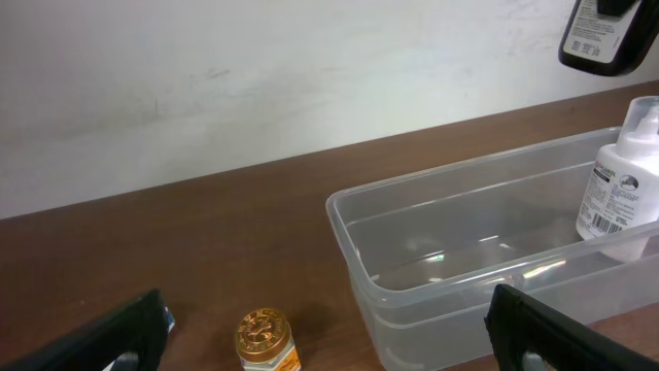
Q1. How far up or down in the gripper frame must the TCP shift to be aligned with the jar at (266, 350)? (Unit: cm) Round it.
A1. 13 cm down

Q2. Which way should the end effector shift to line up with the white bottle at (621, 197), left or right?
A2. right

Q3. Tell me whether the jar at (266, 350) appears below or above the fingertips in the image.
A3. below

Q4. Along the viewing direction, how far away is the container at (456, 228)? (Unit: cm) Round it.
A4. roughly 34 cm

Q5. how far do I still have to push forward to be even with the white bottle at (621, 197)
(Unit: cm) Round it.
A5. roughly 17 cm

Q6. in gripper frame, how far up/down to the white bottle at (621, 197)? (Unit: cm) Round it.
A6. 5 cm down

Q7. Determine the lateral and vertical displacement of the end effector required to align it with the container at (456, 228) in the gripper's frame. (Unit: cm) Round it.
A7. 13 cm right and 12 cm down

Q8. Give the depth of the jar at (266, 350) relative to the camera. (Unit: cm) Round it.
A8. roughly 23 cm

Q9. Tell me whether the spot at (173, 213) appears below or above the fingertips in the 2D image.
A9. above

